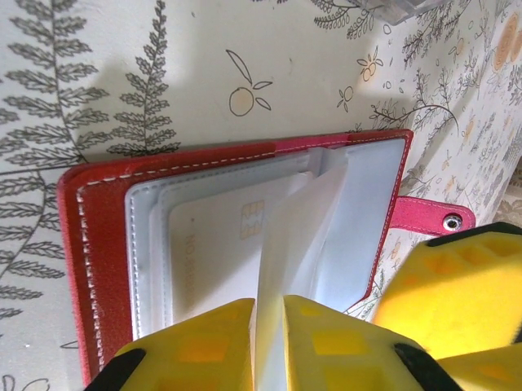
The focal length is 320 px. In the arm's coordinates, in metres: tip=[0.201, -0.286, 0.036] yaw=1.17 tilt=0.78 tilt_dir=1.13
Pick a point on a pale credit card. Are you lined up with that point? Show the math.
Pale credit card: at (214, 248)
Where the gripper would land if lowered vertically: (234, 285)
Gap right in the picture ~ -0.006 m
Gap up in the picture ~ 0.018 m
Picture right, in the arm's axes = (cos(yaw), sin(yaw)) = (cos(1.17), sin(1.17)) = (0.390, 0.921)
Picture up, in the arm's axes = (-sin(yaw), cos(yaw)) = (-0.921, 0.390)
Move = gap right * picture right + gap up * picture up = -0.006 * (0.390, 0.921) + 0.018 * (-0.921, 0.390) = (-0.019, 0.001) m
New position = tip + move = (0.201, -0.286) + (-0.019, 0.001) = (0.182, -0.285) m
Length of the move = sqrt((-0.019)**2 + 0.001**2) = 0.019 m
Lined up (within 0.02 m)? 0.019 < 0.02, so yes
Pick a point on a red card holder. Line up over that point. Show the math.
Red card holder: at (94, 244)
Where the gripper would land if lowered vertically: (234, 285)
Gap right in the picture ~ -0.035 m
Gap up in the picture ~ 0.034 m
Picture right, in the arm's axes = (cos(yaw), sin(yaw)) = (cos(1.17), sin(1.17)) = (0.390, 0.921)
Picture up, in the arm's axes = (-sin(yaw), cos(yaw)) = (-0.921, 0.390)
Move = gap right * picture right + gap up * picture up = -0.035 * (0.390, 0.921) + 0.034 * (-0.921, 0.390) = (-0.045, -0.019) m
New position = tip + move = (0.201, -0.286) + (-0.045, -0.019) = (0.156, -0.305) m
Length of the move = sqrt((-0.045)**2 + (-0.019)**2) = 0.049 m
Lined up before the move (within 0.02 m)? 0.049 >= 0.02, so no
